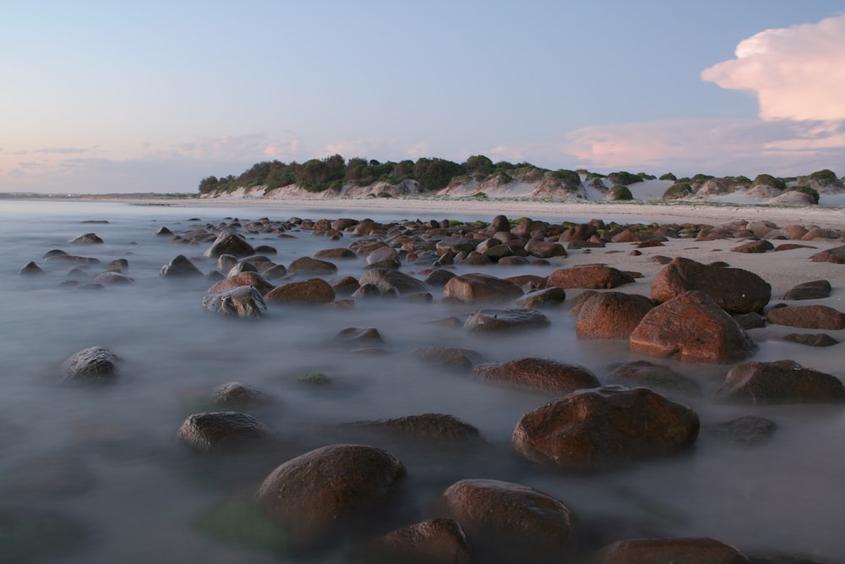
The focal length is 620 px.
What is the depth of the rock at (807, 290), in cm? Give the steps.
Edge pixels: (784, 294), (832, 290)
Physical size ≈ 36.2 cm
Size in pixels = √((832 - 784)² + (294 - 290)²) = 48 px
Depth = focal length × physical size / size in pixels = 620 × 36.2 / 48 = 467.6 cm
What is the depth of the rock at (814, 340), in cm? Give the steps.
Edge pixels: (782, 340), (837, 340)
Physical size ≈ 30.4 cm
Size in pixels = 837 - 782 = 55 px
Depth = focal length × physical size / size in pixels = 620 × 30.4 / 55 = 342.7 cm
